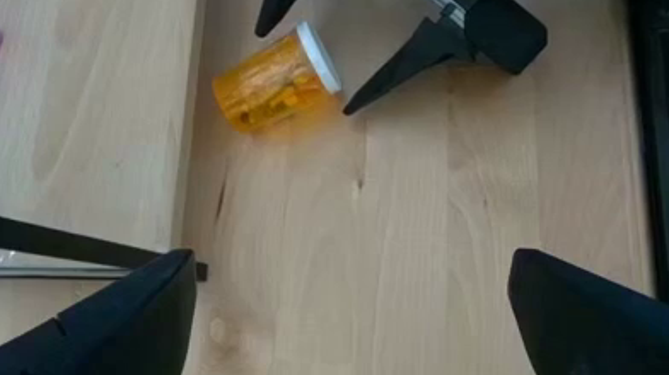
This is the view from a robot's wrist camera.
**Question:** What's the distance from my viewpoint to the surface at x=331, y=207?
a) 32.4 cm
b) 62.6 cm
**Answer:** a) 32.4 cm

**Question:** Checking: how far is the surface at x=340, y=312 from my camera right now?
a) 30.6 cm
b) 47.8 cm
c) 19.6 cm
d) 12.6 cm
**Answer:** a) 30.6 cm

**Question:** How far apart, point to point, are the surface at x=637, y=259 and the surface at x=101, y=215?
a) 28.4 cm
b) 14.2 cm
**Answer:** a) 28.4 cm

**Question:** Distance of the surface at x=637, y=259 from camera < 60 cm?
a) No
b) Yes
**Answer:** b) Yes

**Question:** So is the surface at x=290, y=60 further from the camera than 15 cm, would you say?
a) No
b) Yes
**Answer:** b) Yes

